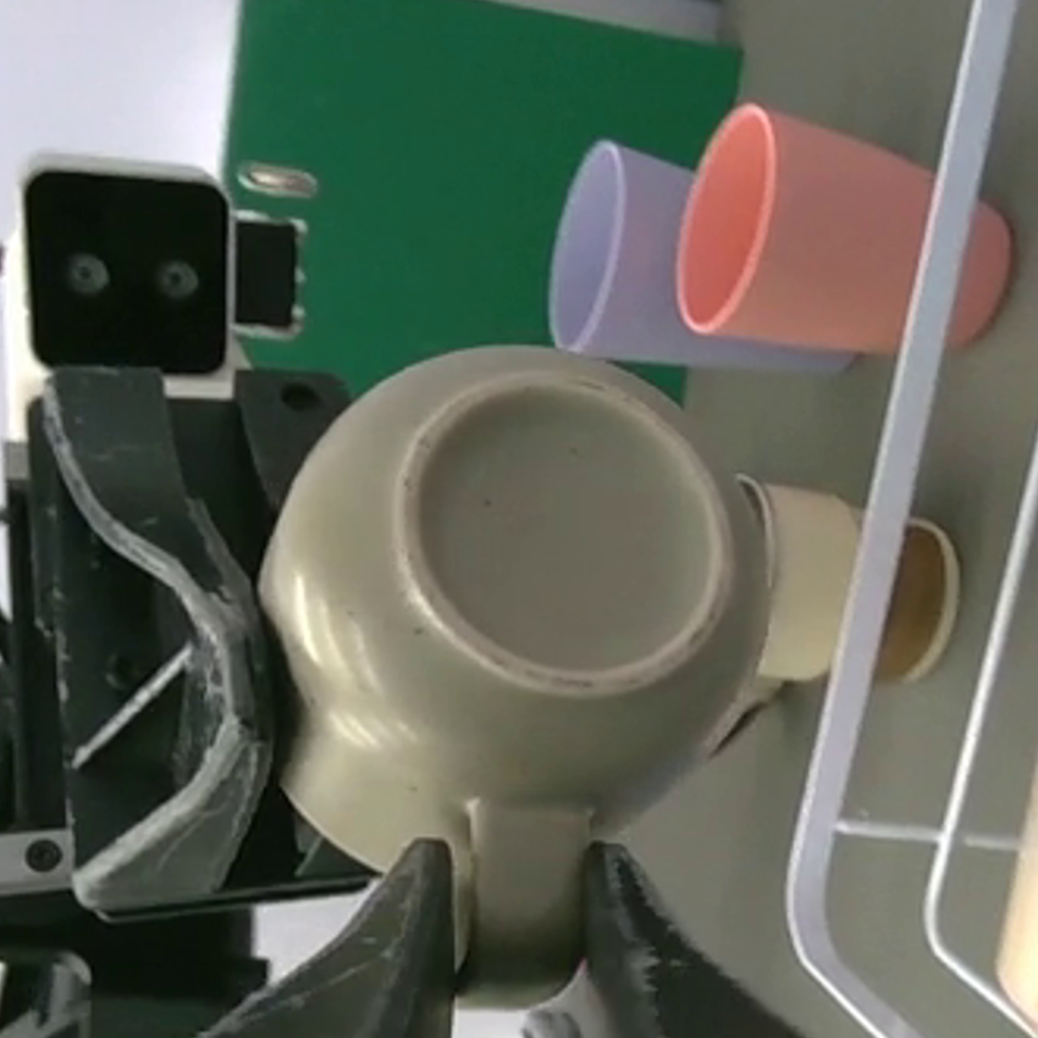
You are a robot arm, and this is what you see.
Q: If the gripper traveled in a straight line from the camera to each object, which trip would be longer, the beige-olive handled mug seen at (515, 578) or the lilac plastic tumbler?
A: The lilac plastic tumbler
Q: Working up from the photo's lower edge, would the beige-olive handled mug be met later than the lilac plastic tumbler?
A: No
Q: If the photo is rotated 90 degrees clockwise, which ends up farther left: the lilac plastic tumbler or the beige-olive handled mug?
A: The beige-olive handled mug
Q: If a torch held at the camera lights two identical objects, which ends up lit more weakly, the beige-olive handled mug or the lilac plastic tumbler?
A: The lilac plastic tumbler
